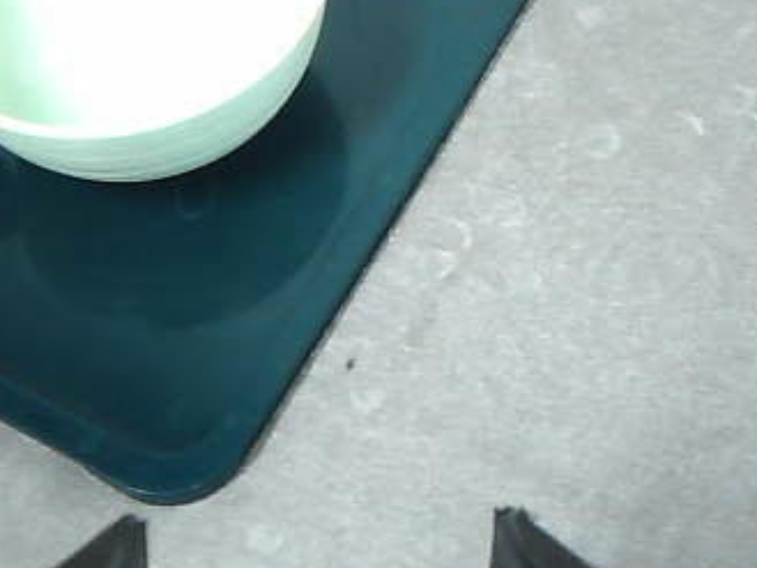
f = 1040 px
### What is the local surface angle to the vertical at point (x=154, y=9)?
56 deg

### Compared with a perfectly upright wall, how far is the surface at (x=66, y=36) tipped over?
51 deg

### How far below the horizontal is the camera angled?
60 deg

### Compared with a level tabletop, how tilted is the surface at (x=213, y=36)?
31 deg

